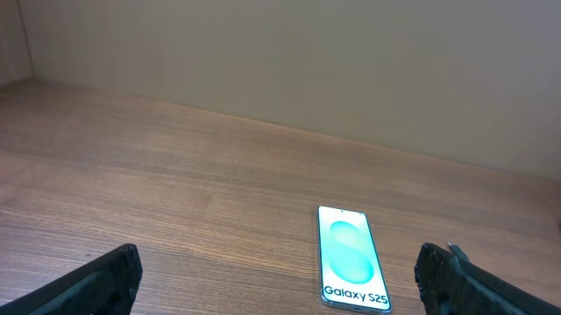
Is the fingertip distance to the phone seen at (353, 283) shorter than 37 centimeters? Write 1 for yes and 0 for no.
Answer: 1
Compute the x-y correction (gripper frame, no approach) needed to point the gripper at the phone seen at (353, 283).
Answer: right by 7.5 centimeters, down by 17.3 centimeters
